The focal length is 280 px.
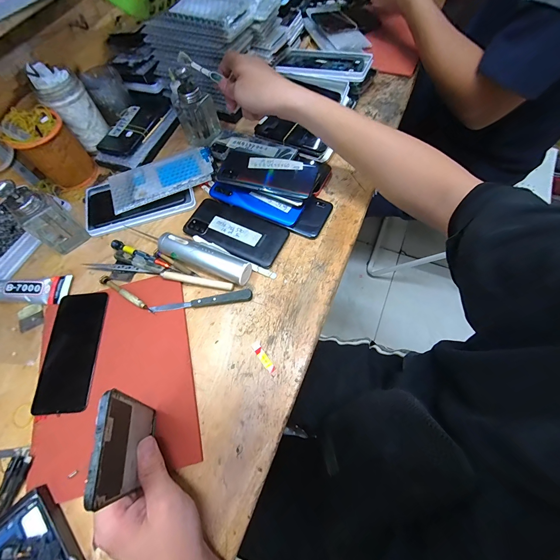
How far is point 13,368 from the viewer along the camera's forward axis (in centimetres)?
37.4

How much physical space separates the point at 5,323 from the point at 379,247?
1.20m

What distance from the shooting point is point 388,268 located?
3.878 ft

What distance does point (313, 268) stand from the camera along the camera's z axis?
0.41 m

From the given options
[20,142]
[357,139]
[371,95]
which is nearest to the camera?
[357,139]

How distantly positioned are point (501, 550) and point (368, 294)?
3.275ft

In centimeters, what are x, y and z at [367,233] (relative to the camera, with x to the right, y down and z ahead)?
(39.0, -20.7, 123.4)

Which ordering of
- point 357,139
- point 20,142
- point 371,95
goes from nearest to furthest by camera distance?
point 357,139, point 20,142, point 371,95

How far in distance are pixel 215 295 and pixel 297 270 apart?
0.12 metres

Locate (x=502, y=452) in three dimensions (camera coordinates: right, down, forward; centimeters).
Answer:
(17.1, 13.2, 21.2)

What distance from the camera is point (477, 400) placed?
272 mm

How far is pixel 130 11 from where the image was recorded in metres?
0.24

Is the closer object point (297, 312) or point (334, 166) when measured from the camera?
point (297, 312)

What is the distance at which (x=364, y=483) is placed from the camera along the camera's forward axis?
329 millimetres

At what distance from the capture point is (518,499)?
0.18m

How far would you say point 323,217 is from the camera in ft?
1.44

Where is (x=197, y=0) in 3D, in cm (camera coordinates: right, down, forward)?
(-14.5, -48.8, 48.3)

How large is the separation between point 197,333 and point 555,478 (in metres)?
0.36

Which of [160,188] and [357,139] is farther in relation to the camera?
[160,188]

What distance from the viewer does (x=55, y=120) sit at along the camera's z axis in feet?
1.48

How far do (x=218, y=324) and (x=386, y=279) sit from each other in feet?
3.15

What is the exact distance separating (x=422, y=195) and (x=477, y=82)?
0.968 feet
